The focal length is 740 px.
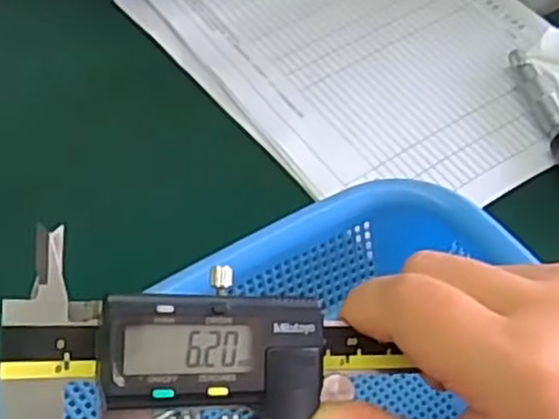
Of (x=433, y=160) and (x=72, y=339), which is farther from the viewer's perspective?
(x=433, y=160)

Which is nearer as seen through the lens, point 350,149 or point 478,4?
point 350,149

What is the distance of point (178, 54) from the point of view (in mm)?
514

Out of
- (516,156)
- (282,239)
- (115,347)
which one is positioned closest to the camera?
(115,347)

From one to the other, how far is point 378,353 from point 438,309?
2.9cm

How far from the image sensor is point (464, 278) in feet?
0.68

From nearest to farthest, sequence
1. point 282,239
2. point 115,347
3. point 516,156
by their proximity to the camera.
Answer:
point 115,347 < point 282,239 < point 516,156

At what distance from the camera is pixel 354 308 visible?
21.3cm

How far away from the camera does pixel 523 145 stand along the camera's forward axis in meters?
0.44

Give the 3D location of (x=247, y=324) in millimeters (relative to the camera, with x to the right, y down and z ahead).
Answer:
(-9, 31, 198)

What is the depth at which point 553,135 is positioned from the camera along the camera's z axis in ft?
1.43

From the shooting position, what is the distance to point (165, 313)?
0.620 feet

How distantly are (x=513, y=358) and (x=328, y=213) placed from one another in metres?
0.17

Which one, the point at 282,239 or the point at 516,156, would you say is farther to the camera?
the point at 516,156

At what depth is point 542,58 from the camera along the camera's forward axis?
1.539ft

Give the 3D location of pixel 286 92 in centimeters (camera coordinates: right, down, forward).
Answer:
(0.5, -7.5, 48.6)

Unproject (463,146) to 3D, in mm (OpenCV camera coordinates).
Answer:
(113, -39, 450)

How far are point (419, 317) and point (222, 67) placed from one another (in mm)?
338

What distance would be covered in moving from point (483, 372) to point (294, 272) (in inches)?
6.80

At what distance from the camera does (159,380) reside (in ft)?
0.61

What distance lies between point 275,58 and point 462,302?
337mm

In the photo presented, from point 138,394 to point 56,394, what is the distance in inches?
0.79

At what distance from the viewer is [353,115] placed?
18.57 inches
